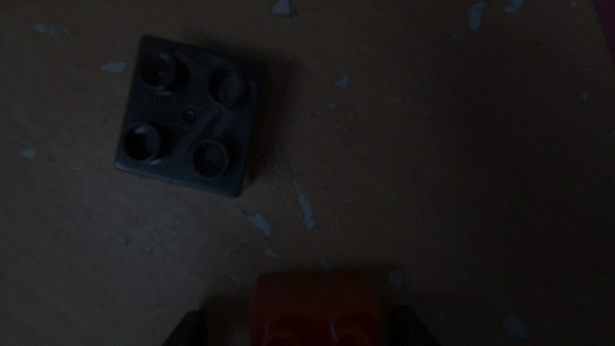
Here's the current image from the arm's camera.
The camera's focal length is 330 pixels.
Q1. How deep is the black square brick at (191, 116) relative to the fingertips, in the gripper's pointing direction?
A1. 10 millimetres

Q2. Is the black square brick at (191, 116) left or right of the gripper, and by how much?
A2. left by 23 millimetres

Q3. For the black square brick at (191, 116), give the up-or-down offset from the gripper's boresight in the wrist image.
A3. up by 57 millimetres

